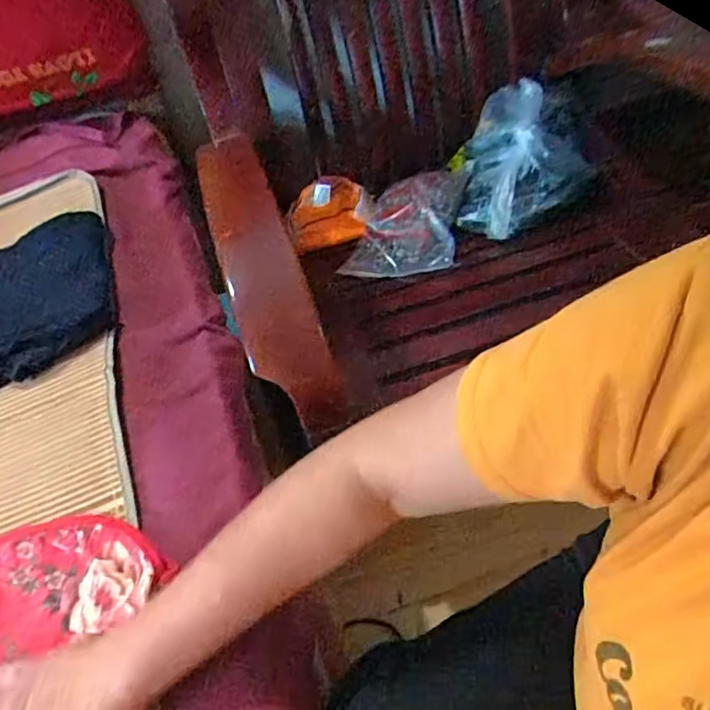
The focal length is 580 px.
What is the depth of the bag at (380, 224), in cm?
92.2
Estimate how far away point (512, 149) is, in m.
0.803
